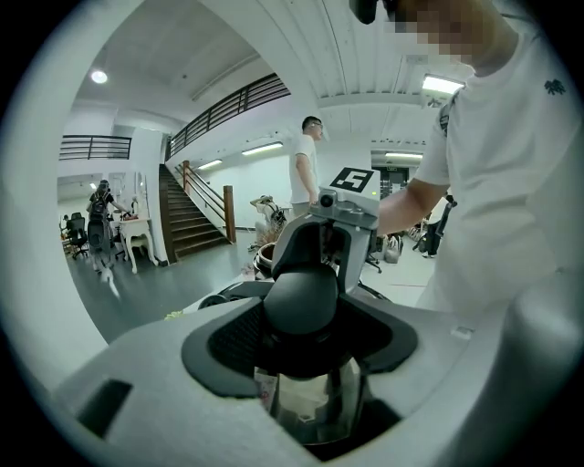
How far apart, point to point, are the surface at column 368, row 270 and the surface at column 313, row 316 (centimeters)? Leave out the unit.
251
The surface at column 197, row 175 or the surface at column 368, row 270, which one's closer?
surface at column 368, row 270
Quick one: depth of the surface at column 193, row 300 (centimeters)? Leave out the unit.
119
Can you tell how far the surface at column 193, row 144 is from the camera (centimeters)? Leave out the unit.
309
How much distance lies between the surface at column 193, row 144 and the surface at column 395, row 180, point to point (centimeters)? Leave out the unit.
702
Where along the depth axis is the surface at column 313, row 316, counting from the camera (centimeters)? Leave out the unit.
10
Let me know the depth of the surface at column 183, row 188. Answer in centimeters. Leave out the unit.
342
